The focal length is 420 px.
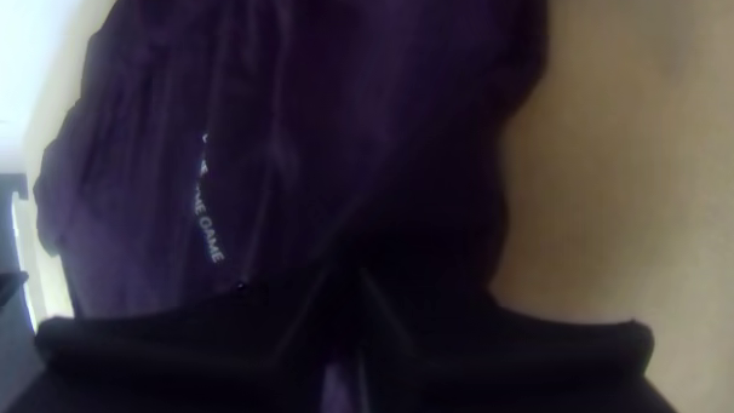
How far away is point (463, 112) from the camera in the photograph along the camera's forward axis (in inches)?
4.82

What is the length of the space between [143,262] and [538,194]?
0.857ft

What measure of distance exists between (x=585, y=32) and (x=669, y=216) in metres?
0.065

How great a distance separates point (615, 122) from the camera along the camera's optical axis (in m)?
0.113

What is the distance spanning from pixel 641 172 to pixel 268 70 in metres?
0.153

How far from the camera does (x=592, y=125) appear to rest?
118 millimetres

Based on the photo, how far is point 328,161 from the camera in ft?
0.505

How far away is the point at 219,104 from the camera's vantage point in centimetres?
18.7

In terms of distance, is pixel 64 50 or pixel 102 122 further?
pixel 64 50

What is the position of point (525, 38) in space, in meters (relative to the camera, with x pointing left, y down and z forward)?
(-0.051, -0.052, 0.118)

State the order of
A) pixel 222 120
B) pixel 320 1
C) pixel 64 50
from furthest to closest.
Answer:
pixel 64 50 → pixel 222 120 → pixel 320 1

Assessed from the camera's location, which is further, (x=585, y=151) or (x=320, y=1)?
(x=320, y=1)

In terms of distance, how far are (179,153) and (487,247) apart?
177 mm

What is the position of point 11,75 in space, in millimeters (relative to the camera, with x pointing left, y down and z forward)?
(901, -301, 727)

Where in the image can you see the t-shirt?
(371, 124)

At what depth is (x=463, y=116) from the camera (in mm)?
123

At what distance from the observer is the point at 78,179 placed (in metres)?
0.336

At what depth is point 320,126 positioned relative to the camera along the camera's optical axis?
15.6 centimetres
